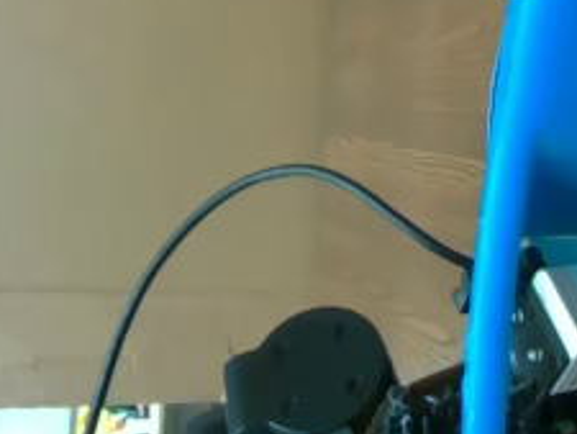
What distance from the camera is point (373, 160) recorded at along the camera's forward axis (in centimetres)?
98.7

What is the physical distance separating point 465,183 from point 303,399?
0.432 metres

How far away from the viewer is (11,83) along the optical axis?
42.83 inches

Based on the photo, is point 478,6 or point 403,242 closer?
point 478,6

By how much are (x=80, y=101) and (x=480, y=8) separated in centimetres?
58.1

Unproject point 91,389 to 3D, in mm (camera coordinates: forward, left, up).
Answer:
(1175, 243, -217)

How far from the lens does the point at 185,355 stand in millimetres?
1197

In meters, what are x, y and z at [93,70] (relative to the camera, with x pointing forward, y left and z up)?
(1.109, 0.237, 0.187)

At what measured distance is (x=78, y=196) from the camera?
113.2cm

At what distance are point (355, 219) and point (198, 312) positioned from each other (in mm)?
277

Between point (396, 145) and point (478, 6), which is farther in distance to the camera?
point (396, 145)

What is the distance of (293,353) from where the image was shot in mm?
357

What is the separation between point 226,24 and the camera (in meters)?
1.140

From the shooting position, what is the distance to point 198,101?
114.9cm

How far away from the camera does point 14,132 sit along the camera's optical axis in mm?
1100

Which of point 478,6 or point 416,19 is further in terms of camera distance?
point 416,19

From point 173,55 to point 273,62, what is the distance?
132 mm

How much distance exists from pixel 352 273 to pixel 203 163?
26.6 cm

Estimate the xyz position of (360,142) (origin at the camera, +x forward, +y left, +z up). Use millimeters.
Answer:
(1034, -92, 93)

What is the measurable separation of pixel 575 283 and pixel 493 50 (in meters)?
0.391

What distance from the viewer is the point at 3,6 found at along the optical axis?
1.069m
